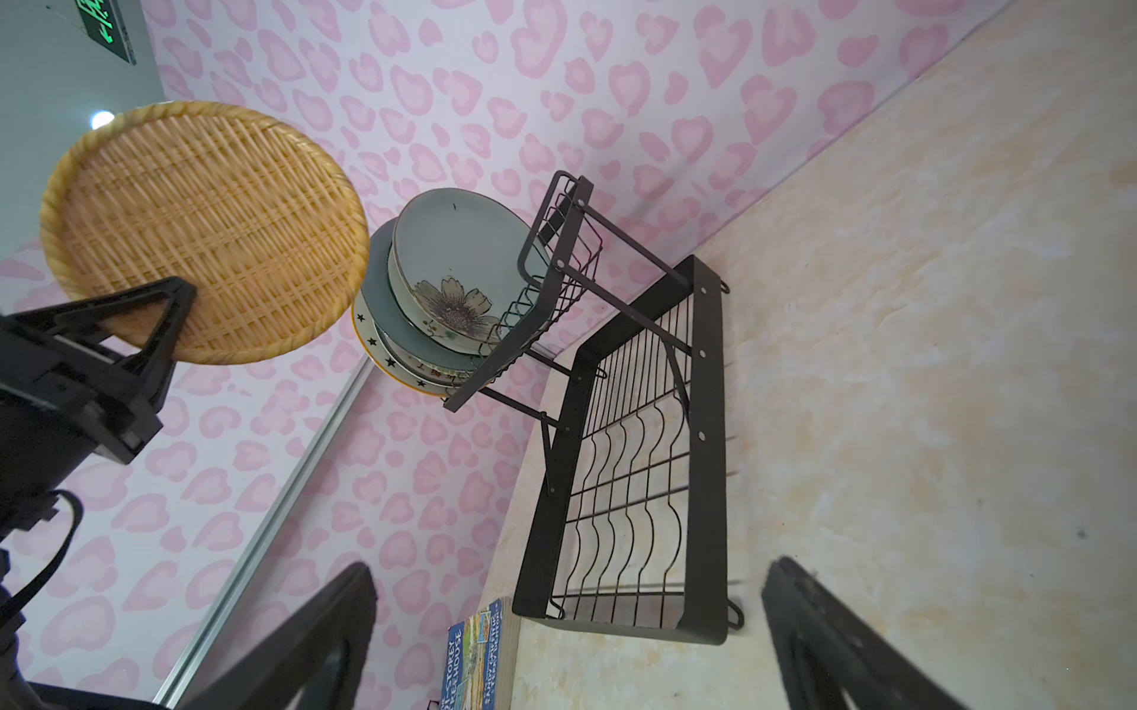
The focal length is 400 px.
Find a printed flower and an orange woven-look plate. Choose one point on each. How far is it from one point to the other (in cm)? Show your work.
Printed flower: at (459, 309), depth: about 44.0 cm
Orange woven-look plate: at (199, 193), depth: about 28.2 cm
Offset across the image: about 15.5 cm
Depth offset = 44.0 - 28.2 = 15.8 cm
Total distance = sqrt(offset across the image^2 + depth offset^2) = sqrt(15.5^2 + 15.8^2) = 22.1 cm
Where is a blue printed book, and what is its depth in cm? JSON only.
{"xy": [479, 639], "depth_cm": 62.4}
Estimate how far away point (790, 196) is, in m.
0.52
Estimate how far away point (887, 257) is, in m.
0.36
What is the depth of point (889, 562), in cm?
26.0
